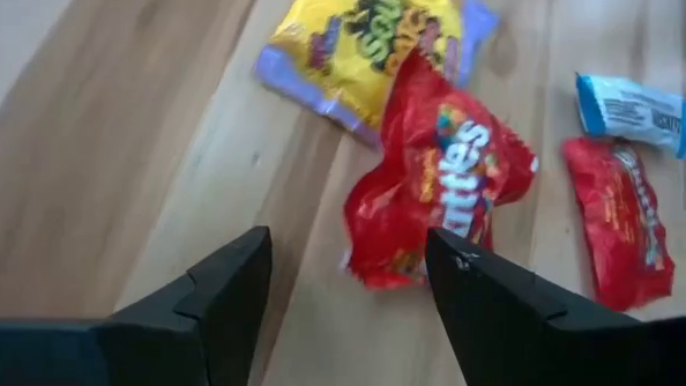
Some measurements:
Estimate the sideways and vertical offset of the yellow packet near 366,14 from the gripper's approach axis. 0.2 inches right; 2.6 inches up.
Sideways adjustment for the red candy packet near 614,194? 5.0 inches right.
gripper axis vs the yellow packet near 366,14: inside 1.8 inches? No.
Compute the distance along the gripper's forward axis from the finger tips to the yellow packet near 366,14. 1.7 inches.
